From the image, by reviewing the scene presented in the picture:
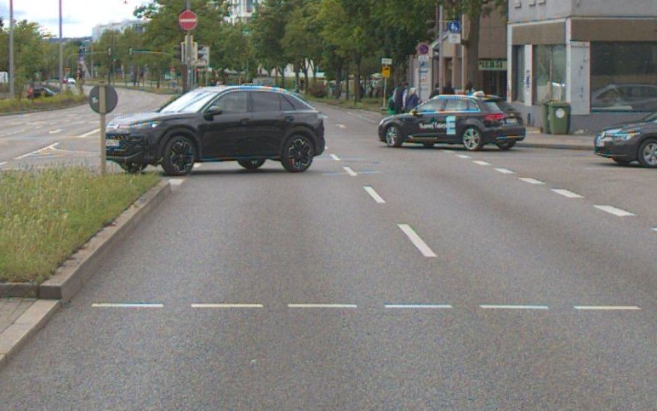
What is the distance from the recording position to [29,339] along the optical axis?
828 centimetres

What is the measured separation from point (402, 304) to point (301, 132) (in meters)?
16.1

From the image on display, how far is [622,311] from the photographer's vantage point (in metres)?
9.92

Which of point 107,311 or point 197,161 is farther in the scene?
point 197,161

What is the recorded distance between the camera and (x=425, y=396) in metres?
7.02

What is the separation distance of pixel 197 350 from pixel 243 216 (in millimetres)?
8221

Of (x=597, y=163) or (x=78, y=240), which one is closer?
(x=78, y=240)

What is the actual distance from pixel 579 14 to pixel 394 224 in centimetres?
2918

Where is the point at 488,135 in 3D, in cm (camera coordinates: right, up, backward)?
(422, 175, -3619)

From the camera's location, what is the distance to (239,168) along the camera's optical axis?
26.9 m

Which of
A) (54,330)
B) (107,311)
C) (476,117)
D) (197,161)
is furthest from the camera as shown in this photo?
(476,117)

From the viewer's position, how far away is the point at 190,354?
318 inches

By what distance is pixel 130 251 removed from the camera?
510 inches

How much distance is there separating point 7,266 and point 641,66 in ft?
142

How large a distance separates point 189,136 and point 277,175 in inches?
68.4

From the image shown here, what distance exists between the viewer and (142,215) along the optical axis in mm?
15179

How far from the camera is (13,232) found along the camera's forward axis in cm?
1123

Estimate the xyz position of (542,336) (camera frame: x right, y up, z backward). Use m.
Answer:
(1.36, -0.79, -8.81)

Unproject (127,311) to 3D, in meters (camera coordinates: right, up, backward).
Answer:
(-1.41, -0.70, -9.65)

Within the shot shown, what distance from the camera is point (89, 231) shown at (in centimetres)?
1254

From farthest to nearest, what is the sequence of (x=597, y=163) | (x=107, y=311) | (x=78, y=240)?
(x=597, y=163) > (x=78, y=240) > (x=107, y=311)

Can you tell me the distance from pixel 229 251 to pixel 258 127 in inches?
487
